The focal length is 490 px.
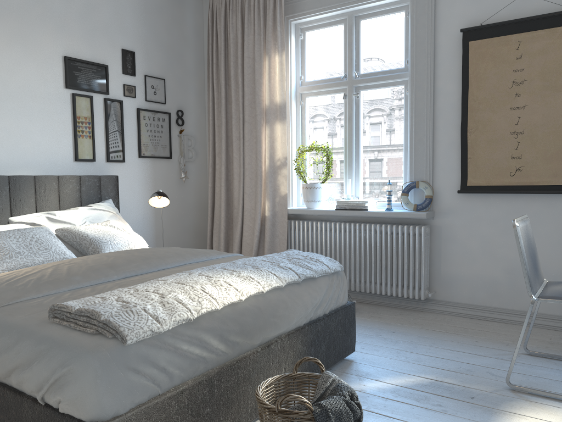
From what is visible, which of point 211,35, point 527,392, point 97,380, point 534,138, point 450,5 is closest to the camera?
point 97,380

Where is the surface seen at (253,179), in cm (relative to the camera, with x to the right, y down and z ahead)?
(-24, -35, 423)

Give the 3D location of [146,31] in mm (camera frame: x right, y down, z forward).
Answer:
(-1151, -1618, 4173)

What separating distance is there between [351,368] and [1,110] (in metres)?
2.76

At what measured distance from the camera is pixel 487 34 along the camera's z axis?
10.7 feet

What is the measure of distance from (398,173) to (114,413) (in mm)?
2985

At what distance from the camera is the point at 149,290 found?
70.4 inches

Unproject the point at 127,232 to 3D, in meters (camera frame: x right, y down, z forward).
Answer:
(-1.03, 0.08, 3.28)

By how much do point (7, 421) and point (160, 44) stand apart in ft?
11.4

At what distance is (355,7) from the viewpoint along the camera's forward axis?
386 centimetres

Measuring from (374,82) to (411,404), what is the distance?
258 cm

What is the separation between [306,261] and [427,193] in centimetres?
151

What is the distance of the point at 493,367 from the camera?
2.56 m

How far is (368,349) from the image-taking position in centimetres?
285

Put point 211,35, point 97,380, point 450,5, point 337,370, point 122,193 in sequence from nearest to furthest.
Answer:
point 97,380
point 337,370
point 450,5
point 122,193
point 211,35

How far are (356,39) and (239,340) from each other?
116 inches

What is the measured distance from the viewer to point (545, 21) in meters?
3.08

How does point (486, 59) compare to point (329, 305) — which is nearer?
point (329, 305)

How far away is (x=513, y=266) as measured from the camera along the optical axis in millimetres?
3333

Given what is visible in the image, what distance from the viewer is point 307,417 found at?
149 cm

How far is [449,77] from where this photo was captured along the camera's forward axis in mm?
3477

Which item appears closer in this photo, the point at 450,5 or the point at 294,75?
the point at 450,5

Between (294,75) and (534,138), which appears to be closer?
(534,138)
